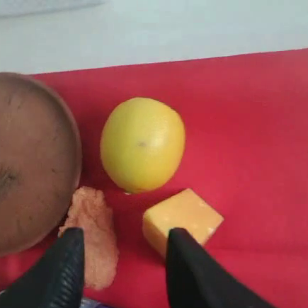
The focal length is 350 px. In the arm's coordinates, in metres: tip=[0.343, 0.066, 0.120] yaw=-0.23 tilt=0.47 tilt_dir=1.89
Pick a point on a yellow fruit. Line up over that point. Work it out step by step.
Yellow fruit: at (143, 144)
Where the gripper would land: (160, 222)
Gap right in the image ≈ -0.011 m
Gap up in the image ≈ 0.045 m
Image right, in the arm's axes = (cos(yaw), sin(yaw)) = (cos(-0.23), sin(-0.23)) = (0.974, -0.228)
Image up, in the arm's axes = (-sin(yaw), cos(yaw)) = (0.228, 0.974)
Move = gap right * image right + gap up * image up = -0.011 * (0.974, -0.228) + 0.045 * (0.228, 0.974) = (0.000, 0.046) m
Target = tip + move = (0.343, 0.066) + (0.000, 0.046) = (0.343, 0.112) m
Distance to move = sqrt(0.000^2 + 0.046^2) = 0.046 m
Lined up to begin with (within 0.02 m)? 0.046 >= 0.02, so no
